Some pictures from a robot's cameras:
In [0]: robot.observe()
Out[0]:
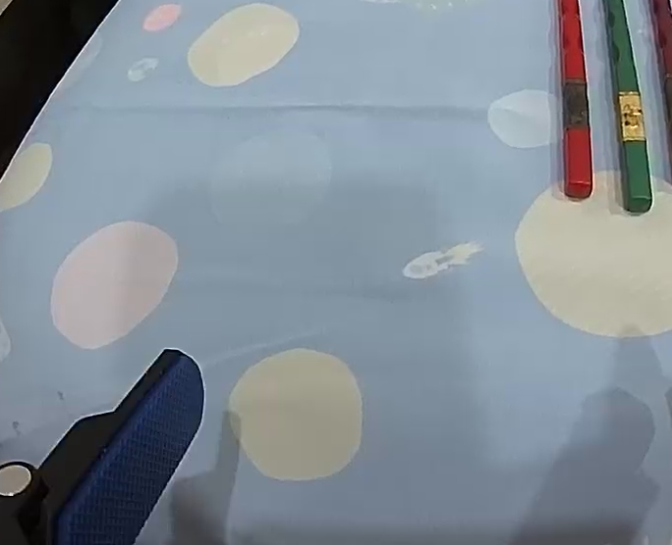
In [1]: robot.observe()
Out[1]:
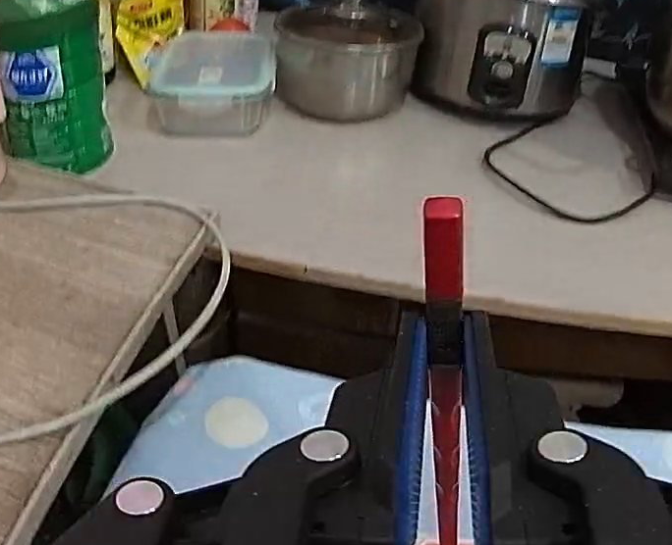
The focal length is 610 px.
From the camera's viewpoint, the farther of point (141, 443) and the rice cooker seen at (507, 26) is the rice cooker seen at (507, 26).
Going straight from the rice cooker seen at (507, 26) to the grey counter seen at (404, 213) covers 265 mm.
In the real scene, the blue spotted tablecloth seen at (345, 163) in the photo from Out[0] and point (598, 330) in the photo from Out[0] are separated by 90 mm, point to point.
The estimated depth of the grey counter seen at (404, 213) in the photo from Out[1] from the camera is 589 mm.
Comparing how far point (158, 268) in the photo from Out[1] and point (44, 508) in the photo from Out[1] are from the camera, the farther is point (158, 268) in the photo from Out[1].
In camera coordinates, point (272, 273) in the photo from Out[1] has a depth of 537 mm.
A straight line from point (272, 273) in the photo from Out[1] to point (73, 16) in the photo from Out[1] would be 310 mm long.
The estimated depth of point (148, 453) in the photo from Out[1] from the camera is 415 mm.
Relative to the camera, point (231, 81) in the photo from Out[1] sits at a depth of 645 mm.
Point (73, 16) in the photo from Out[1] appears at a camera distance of 503 mm.
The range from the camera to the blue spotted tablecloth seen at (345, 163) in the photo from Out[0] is 181 mm.
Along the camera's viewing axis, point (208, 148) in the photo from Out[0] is 202 mm out.
